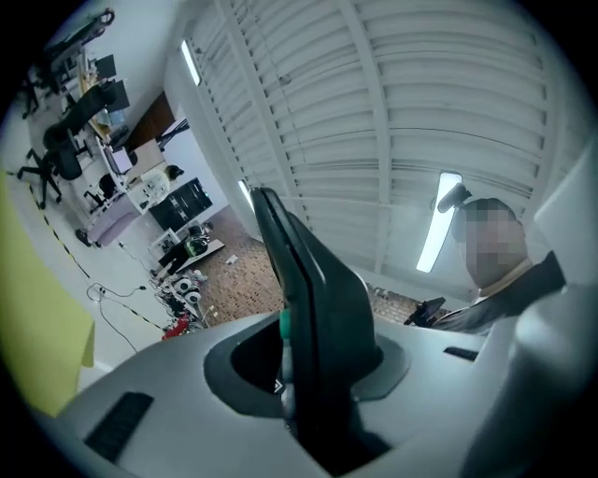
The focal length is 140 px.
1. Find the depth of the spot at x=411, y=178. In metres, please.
1.26 m.
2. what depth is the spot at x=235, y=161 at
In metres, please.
2.95 m.
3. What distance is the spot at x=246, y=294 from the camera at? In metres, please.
2.67 m.
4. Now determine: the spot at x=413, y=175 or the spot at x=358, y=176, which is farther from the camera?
The spot at x=358, y=176.
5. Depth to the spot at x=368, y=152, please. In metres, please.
1.39 m.
